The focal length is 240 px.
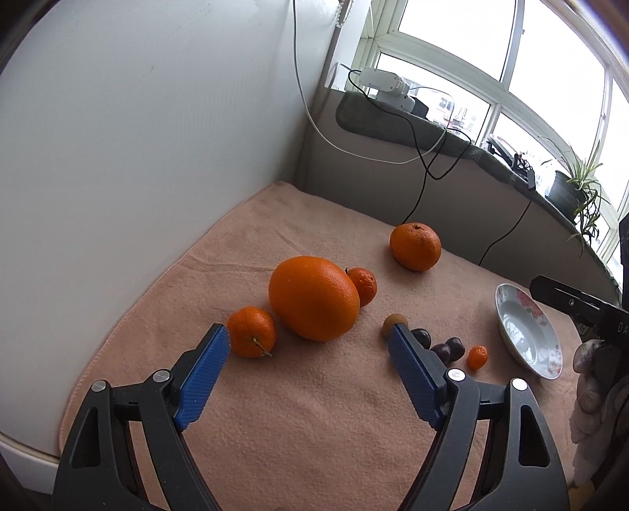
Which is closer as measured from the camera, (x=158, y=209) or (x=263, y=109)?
(x=158, y=209)

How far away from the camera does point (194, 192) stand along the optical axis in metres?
0.199

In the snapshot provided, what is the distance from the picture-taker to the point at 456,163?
410mm

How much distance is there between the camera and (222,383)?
0.480 ft

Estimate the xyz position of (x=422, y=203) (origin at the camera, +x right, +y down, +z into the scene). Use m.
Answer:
(0.246, -0.127, 0.478)

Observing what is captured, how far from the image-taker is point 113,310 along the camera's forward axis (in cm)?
13.5

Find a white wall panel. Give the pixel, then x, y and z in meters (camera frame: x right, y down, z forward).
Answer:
(138, 138), at (-0.107, -0.077, 0.108)

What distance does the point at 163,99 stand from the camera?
0.111 meters

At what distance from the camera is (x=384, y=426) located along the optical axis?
0.145m

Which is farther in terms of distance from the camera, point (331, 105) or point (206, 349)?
point (331, 105)

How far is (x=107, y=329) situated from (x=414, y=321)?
0.290 meters

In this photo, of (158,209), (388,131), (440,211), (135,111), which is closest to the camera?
(135,111)

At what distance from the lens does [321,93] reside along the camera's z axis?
41.5 cm

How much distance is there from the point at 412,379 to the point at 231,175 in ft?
0.867

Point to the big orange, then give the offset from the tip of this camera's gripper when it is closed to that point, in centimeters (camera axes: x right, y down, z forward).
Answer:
(313,298), offset (0.3, -0.9, 4.2)

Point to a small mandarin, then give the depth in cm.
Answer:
(252, 332), 15.7 cm

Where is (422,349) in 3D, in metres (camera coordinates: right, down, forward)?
(0.046, 0.036, 0.087)

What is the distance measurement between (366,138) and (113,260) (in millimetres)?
480

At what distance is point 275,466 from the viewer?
109 mm

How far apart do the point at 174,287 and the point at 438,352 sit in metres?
0.247
